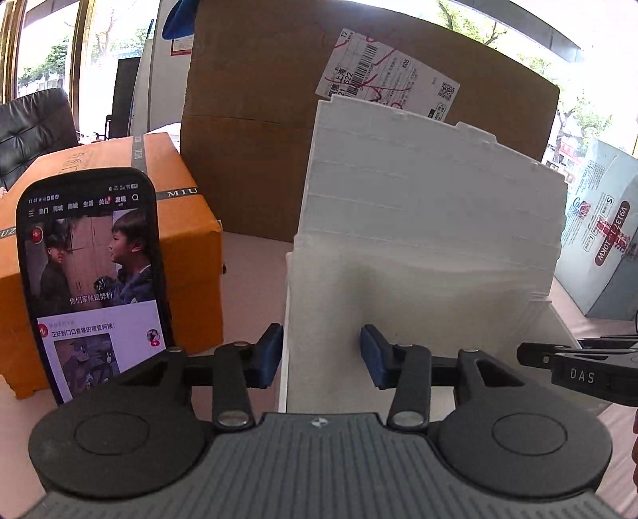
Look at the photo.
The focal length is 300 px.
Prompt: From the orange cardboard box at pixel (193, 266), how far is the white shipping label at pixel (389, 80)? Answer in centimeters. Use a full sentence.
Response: A straight line from the orange cardboard box at pixel (193, 266) to the white shipping label at pixel (389, 80) would be 24.4 centimeters long.

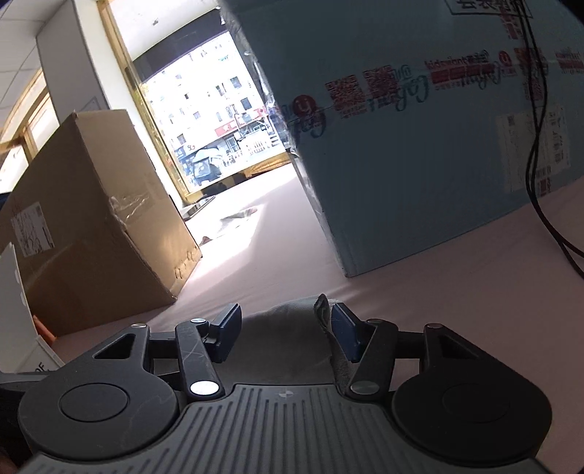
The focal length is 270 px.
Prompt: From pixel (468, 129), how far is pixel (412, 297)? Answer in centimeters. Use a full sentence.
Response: A straight line from pixel (468, 129) to pixel (412, 297) would be 14.6 centimeters long.

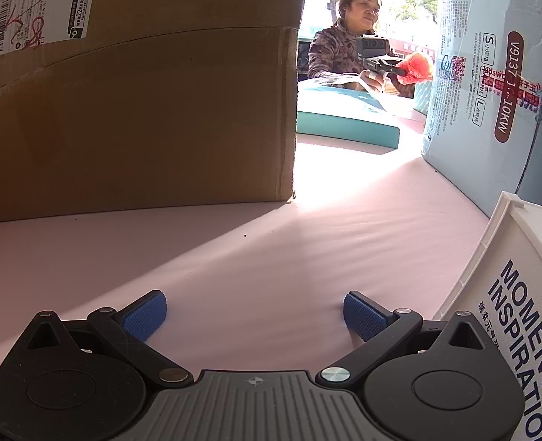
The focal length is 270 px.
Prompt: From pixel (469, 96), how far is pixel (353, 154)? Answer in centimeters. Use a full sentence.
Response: A straight line from pixel (469, 96) to pixel (353, 154) would be 17.3 centimeters long.

